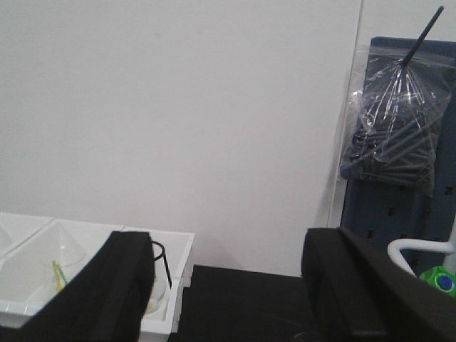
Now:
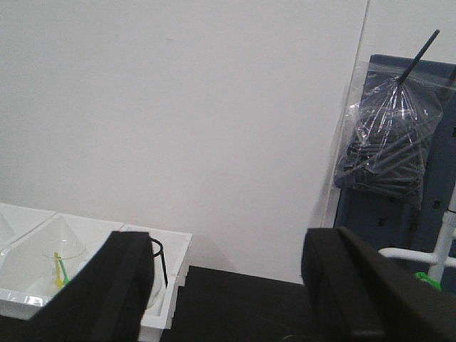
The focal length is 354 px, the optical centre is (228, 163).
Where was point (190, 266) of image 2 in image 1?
[195, 266]
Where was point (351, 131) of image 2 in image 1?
[355, 119]
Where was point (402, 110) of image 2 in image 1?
[408, 93]
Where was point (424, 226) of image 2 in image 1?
[436, 214]
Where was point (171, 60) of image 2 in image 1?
[164, 54]
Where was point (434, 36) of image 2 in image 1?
[438, 14]
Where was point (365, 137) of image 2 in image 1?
[370, 124]
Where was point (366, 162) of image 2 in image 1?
[373, 151]
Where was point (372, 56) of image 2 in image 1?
[373, 39]
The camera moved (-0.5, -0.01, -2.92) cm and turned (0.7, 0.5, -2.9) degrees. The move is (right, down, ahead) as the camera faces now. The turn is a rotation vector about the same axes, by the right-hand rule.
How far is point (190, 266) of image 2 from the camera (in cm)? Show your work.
Match in image 1: (195, 266)
Lens distortion: small
Without the rotation = (195, 266) rotated by (-0.7, -0.5, 2.9) degrees = (186, 269)
Parallax in x = 186 - 190 = -4 px, too small to triangulate
Depth ≈ 86.2 cm
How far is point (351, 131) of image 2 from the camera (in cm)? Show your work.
Match in image 1: (355, 119)
Lens distortion: small
Without the rotation = (355, 119) rotated by (-0.7, -0.5, 2.9) degrees = (353, 130)
Parallax in x = 353 - 351 = 2 px, too small to triangulate
Depth ≈ 70.9 cm
